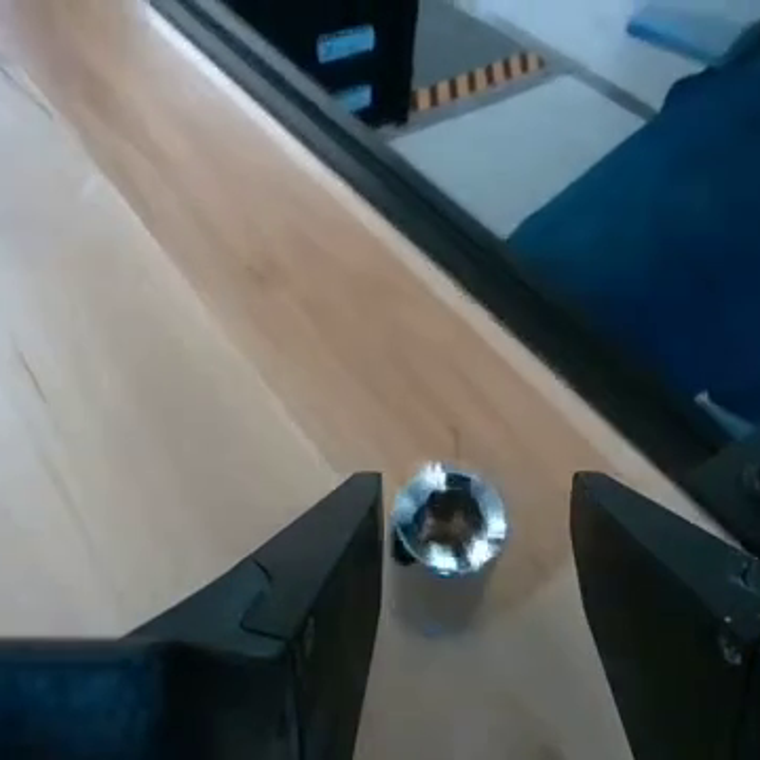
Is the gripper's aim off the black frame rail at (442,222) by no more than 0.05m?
yep
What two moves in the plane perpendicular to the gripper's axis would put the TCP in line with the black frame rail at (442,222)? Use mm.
left 6mm / up 34mm
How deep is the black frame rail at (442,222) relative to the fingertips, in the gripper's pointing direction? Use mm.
88mm
